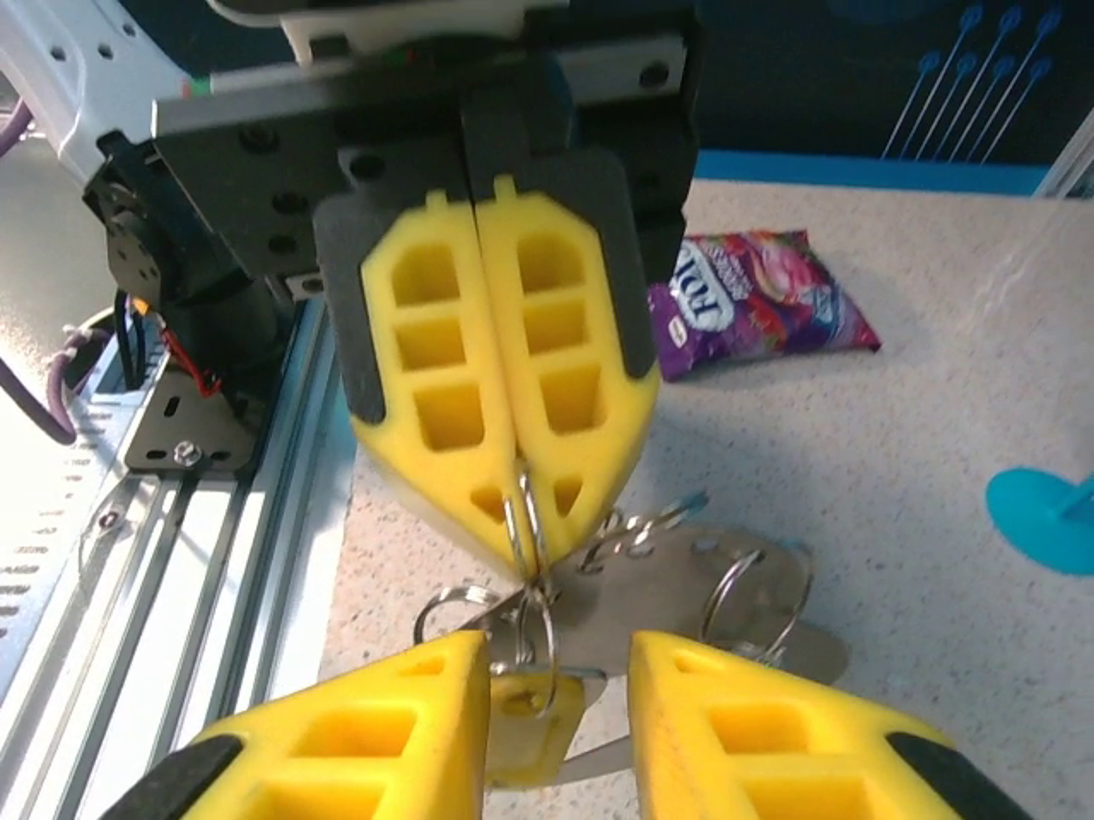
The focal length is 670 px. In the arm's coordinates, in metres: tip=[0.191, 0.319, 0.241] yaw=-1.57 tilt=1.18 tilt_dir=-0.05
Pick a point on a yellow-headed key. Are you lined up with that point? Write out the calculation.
Yellow-headed key: pixel (522, 704)
Where the gripper would land if it went straight down: (545, 715)
Offset right in the image ≈ -0.003 m
Offset up in the image ≈ 0.003 m
Image right, in the arm's axes = (cos(yaw), sin(yaw)) = (cos(-1.57), sin(-1.57)) = (0.001, -1.000)
Image up, in the arm's axes = (-sin(yaw), cos(yaw)) = (1.000, 0.001)
Move = offset right × image right + offset up × image up = -0.003 × (0.001, -1.000) + 0.003 × (1.000, 0.001) = (0.003, 0.003) m
New position = tip + move = (0.191, 0.319) + (0.003, 0.003) = (0.194, 0.322) m
Distance to move = √(0.003² + 0.003²) = 0.004 m
Lined up (within 0.02 m)? 0.004 < 0.02, so yes
